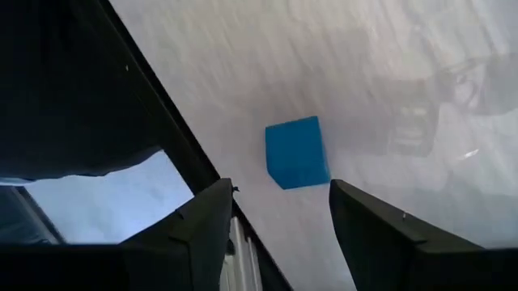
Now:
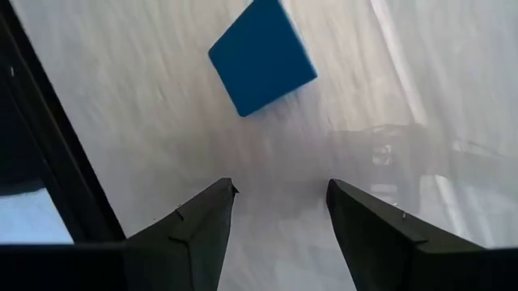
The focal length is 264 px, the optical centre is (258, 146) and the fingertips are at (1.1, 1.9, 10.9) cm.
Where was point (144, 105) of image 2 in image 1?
[219, 80]
